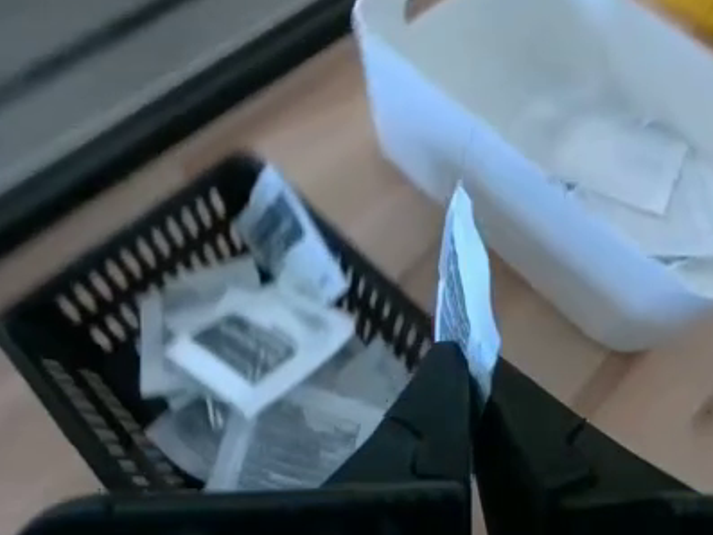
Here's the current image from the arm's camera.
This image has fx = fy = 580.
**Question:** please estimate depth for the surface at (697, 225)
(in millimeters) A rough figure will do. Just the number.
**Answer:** 269

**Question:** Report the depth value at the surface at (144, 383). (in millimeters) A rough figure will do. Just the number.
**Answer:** 227

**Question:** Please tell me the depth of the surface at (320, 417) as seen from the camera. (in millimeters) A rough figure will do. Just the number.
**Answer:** 204

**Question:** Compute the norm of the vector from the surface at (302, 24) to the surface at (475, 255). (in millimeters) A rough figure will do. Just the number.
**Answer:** 263

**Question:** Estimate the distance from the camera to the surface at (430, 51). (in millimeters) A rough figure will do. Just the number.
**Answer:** 294

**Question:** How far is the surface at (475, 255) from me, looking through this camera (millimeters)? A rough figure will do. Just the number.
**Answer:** 106

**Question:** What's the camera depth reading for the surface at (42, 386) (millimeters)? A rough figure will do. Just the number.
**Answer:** 201

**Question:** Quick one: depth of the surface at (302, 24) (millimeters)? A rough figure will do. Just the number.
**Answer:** 328

